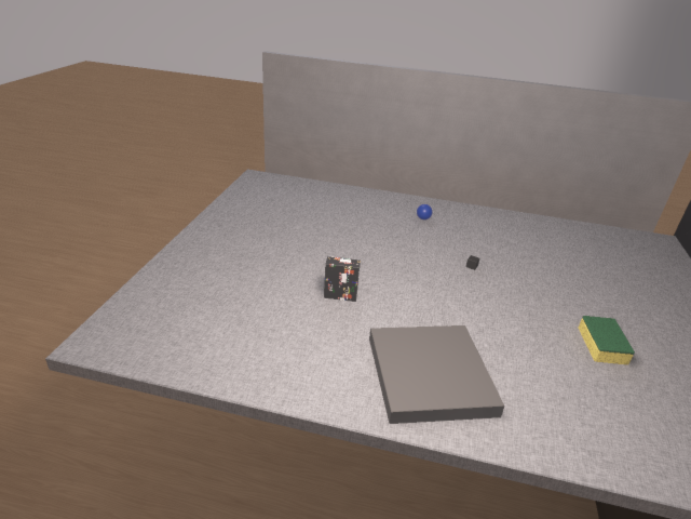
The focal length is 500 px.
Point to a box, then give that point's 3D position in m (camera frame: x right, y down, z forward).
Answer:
[432, 375], at (0.145, 0.193, 0.831)

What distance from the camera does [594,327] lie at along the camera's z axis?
96.2 cm

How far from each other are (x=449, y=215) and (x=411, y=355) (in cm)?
62.3

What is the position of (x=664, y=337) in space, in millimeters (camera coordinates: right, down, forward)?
(639, 157, 1001)

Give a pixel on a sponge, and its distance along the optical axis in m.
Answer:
[606,340], 0.931 m

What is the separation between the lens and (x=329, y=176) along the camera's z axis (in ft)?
5.649

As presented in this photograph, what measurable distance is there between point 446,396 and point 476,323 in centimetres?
24.5

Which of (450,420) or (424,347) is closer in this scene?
(450,420)

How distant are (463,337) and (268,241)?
0.535 metres

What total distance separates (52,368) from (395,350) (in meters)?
0.592

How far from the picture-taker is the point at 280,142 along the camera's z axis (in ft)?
5.570

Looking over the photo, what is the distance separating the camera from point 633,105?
1.397 metres

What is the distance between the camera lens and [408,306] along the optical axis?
103.3cm

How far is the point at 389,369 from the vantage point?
83.8cm

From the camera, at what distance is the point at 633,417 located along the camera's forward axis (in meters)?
0.820

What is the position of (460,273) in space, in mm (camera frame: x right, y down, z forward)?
(265, 31, 1152)

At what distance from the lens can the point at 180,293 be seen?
1020mm

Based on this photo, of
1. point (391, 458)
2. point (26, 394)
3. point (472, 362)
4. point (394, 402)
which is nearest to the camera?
point (394, 402)

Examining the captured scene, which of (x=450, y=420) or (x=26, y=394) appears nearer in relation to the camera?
(x=450, y=420)
